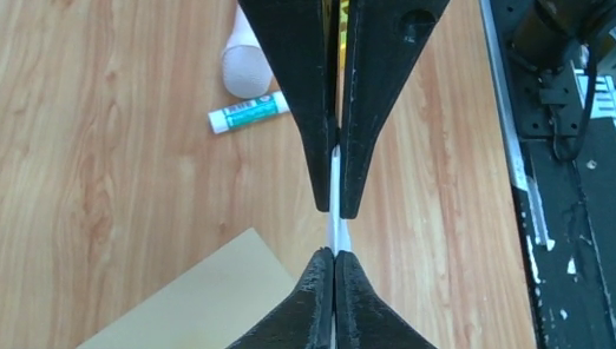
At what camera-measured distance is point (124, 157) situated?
45.6 centimetres

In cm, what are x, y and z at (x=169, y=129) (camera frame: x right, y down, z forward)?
(-12.4, -4.0, 46.9)

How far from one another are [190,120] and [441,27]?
0.274 metres

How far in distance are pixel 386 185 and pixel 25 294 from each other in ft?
1.009

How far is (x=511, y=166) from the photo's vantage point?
1.560 feet

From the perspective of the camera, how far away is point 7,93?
1.559ft

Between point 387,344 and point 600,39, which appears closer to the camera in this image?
point 387,344

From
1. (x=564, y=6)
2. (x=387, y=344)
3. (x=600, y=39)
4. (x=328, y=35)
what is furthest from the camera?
(x=600, y=39)

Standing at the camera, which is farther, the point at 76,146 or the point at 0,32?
the point at 0,32

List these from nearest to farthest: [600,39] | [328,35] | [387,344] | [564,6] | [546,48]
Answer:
[387,344] < [328,35] < [564,6] < [600,39] < [546,48]

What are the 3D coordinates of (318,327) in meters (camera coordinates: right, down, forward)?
(0.002, 0.027, 0.089)

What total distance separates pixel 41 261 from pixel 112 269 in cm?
5.6

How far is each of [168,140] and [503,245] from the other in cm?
31.2

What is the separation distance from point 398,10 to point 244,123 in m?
0.367

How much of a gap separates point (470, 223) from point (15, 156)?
1.309ft

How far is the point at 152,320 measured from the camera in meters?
0.401

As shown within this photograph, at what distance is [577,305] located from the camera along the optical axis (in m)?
0.421

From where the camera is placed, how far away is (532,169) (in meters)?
0.473

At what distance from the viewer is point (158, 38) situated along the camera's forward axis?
507 mm

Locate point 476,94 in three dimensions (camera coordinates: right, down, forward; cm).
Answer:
(16.8, -7.9, 50.3)

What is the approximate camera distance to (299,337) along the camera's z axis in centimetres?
8.3

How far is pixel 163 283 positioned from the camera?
16.28 inches

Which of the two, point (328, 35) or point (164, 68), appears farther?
point (164, 68)
